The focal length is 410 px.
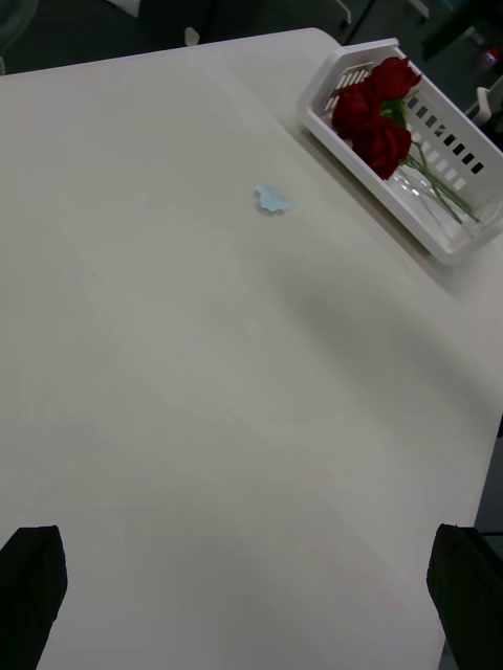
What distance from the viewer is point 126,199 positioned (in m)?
0.449

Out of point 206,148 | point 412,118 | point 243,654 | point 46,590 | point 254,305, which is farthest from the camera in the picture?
point 412,118

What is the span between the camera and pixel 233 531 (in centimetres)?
33.7

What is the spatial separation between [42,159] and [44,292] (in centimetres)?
16.3

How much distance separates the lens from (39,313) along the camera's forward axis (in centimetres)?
34.9

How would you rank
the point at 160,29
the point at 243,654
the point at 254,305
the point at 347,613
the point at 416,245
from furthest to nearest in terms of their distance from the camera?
1. the point at 160,29
2. the point at 416,245
3. the point at 254,305
4. the point at 347,613
5. the point at 243,654

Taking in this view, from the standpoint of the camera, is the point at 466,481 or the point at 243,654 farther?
the point at 466,481

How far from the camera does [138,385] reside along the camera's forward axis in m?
0.359

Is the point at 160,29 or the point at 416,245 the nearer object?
the point at 416,245

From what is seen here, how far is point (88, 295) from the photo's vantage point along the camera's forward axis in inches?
14.83

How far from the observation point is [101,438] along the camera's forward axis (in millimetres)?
325

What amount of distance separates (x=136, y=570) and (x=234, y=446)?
0.124 m

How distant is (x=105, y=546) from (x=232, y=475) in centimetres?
11.4

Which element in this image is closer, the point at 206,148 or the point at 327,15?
the point at 206,148

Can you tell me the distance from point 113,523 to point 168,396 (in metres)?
0.111

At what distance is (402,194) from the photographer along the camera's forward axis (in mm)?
722

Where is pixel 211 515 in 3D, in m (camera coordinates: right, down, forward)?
(-0.031, 0.148, 0.335)

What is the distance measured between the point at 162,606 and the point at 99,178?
41.0 cm

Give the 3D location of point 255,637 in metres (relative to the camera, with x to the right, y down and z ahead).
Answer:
(0.005, 0.229, 0.307)

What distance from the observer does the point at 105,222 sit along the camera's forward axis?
423 millimetres

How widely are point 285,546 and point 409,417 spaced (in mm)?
226

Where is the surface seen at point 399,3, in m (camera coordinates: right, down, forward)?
(1.468, -3.244, 3.964)

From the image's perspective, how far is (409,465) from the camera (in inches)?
17.77
